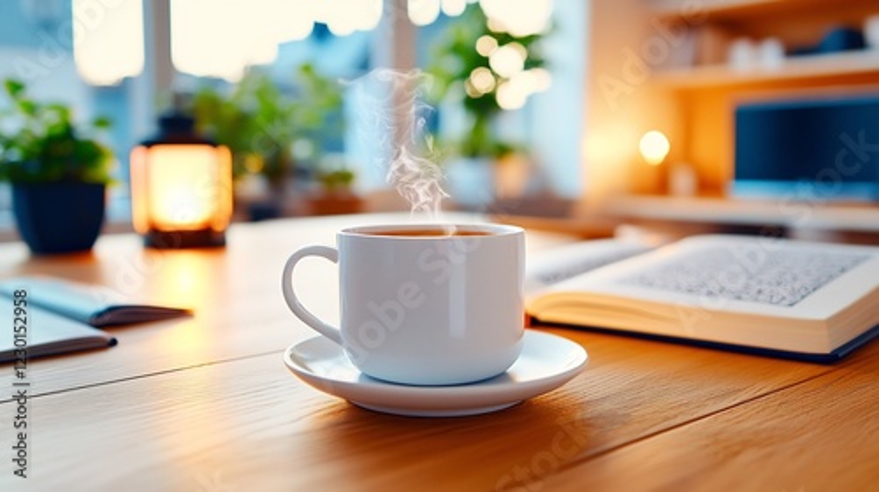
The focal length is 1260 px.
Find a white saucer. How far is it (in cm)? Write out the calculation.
Location: (438, 401)
Edge pixels: (294, 373), (582, 366)
Size in the image = √((582 − 294)² + (373 − 366)²) = 288 px
Physical size ≈ 15.2 cm
Distance from the camera = focal length × physical size / size in the image = 1260 × 15.2 / 288 = 66.5 cm
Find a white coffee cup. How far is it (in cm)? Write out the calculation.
Location: (424, 301)
Edge pixels: (282, 289), (523, 306)
Size in the image = √((523 − 282)² + (306 − 289)²) = 242 px
Physical size ≈ 12.9 cm
Distance from the camera = focal length × physical size / size in the image = 1260 × 12.9 / 242 = 67.2 cm
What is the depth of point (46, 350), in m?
0.78
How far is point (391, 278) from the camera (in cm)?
67.2
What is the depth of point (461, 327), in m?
0.67
